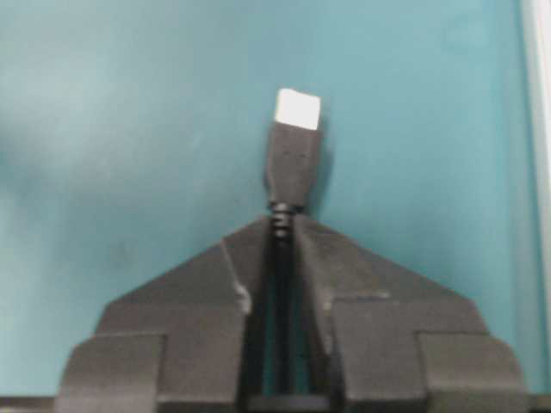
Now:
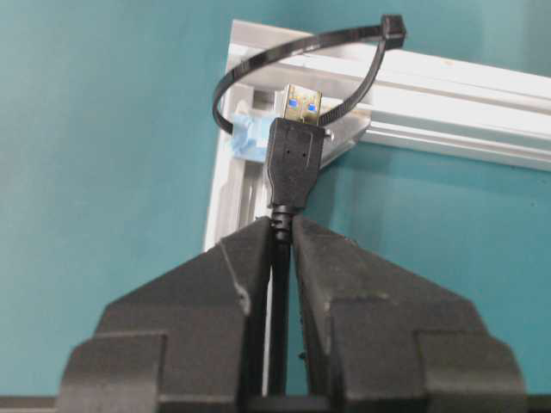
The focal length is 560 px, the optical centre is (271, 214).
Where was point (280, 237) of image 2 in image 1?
moved
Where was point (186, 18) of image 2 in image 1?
out of view
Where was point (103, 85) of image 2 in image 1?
out of view
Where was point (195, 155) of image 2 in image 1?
out of view
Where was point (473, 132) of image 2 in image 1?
out of view
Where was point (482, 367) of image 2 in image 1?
on the gripper
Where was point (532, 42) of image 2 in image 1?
out of view
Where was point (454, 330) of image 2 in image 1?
on the gripper
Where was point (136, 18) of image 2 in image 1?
out of view
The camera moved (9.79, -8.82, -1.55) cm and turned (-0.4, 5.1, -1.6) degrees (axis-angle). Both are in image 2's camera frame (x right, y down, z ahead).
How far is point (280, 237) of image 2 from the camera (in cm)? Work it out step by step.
In image 1: it moved, so can't triangulate
Estimated depth ≈ 15.9 cm
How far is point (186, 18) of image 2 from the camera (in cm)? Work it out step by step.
In image 1: out of view, so can't triangulate
Estimated depth ≈ 24.6 cm
